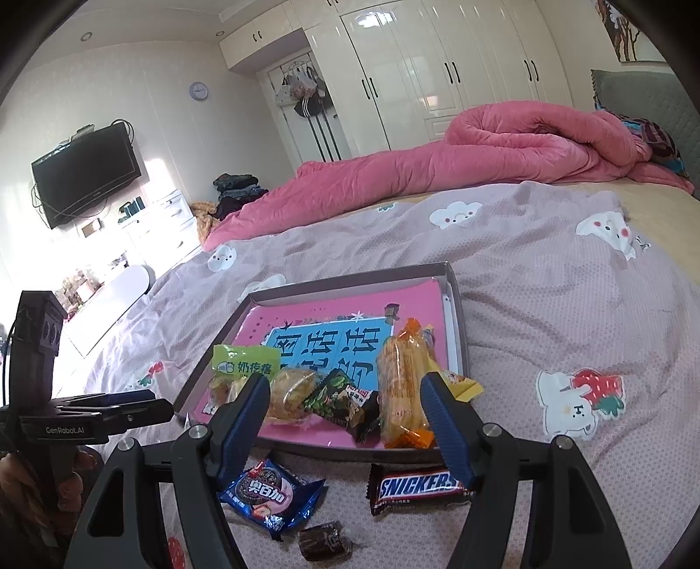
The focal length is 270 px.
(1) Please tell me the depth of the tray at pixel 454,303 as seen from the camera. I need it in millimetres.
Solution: approximately 266 millimeters
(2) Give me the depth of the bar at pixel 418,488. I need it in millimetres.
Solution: approximately 141 millimeters
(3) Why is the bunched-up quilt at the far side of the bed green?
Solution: It's pink, not green.
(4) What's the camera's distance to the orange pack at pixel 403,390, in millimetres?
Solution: approximately 171 millimeters
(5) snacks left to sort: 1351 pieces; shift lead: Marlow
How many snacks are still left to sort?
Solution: There are 1351 pieces left to sort.
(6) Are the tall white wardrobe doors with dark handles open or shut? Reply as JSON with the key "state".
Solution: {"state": "shut"}
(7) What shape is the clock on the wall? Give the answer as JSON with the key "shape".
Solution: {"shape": "round"}
